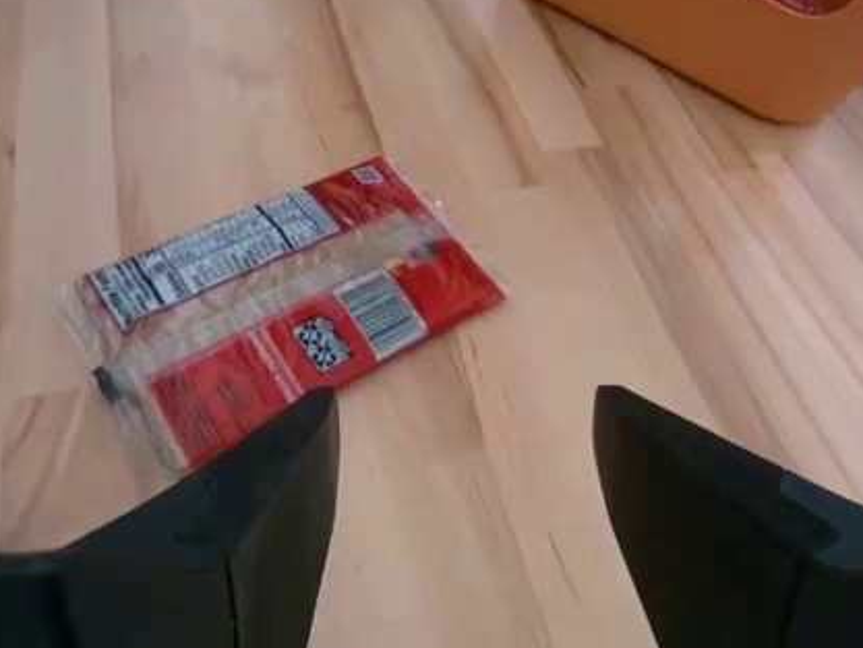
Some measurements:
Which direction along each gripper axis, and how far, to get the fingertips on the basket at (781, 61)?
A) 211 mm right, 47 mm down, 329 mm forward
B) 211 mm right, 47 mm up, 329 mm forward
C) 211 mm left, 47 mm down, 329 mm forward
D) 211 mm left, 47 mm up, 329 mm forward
B
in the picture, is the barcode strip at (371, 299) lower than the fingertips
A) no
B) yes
A
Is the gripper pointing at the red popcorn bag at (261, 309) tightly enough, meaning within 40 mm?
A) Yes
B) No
B
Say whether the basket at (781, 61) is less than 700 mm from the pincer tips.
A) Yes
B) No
A
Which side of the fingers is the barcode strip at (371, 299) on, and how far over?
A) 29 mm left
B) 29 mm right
A
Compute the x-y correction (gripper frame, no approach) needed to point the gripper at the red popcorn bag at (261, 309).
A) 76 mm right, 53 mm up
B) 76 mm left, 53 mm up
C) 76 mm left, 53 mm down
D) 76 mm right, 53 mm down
C
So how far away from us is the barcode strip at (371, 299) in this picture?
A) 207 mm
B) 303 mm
B
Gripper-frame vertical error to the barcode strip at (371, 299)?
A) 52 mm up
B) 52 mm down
B
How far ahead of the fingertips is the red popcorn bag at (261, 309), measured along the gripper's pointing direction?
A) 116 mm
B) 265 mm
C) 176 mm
C
